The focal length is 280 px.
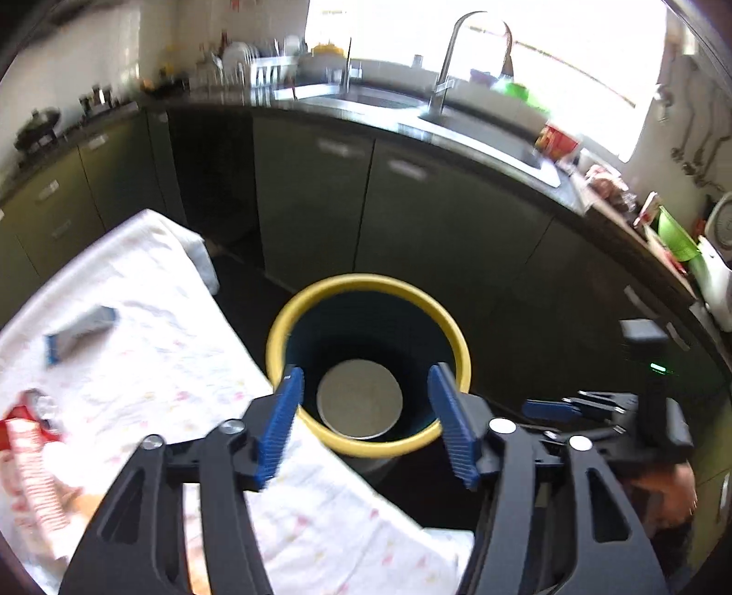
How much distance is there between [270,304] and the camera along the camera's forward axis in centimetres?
109.6

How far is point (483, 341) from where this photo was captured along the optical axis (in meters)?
0.746

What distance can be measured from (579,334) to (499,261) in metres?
0.293

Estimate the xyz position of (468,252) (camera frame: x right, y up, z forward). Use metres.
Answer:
(0.230, 0.101, 0.607)

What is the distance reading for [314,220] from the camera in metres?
0.792

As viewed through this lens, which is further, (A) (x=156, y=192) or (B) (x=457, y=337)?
(A) (x=156, y=192)

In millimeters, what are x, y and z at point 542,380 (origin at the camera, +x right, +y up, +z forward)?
(534, -246, 709)

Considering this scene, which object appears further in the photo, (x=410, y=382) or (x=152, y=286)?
(x=410, y=382)

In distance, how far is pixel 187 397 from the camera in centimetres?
19.8

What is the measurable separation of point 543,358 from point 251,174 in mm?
1031

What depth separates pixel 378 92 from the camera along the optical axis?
87.3cm

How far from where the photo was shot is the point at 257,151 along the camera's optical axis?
2.361ft

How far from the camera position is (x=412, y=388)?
415 mm

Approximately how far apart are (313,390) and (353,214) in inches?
18.29

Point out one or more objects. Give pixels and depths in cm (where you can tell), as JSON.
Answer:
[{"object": "blue-edged wrapper", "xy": [75, 335]}, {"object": "bin", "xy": [368, 363], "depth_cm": 45.2}]

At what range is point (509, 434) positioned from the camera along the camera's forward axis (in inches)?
2.66

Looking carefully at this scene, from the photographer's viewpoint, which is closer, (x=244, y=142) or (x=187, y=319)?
(x=187, y=319)

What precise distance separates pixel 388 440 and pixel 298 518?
0.217 m
